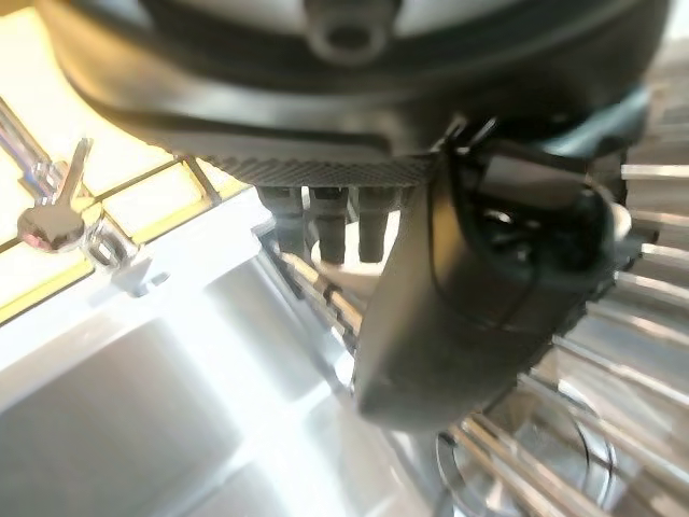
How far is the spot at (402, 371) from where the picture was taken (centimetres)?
About 8.0 centimetres.
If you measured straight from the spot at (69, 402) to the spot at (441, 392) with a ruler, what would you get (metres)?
It's about 0.350 metres.
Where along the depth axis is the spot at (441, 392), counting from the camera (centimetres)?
The spot at (441, 392) sits about 8.0 centimetres away.
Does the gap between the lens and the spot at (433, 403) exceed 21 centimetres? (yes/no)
no
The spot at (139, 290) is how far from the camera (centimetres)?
Maybe 31.3 centimetres.
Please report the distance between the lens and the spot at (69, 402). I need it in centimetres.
The depth is 28.5 centimetres.
